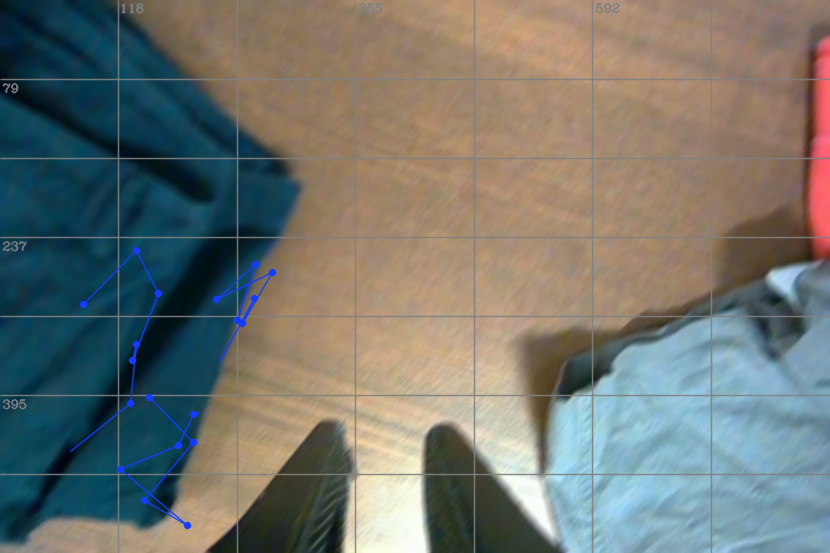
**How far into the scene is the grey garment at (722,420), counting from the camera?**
Around 36 centimeters.

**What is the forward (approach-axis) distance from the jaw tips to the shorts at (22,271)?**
Around 22 centimeters.

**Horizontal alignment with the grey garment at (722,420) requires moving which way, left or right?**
Right.

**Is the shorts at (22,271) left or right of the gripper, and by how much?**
Left 22 centimeters.

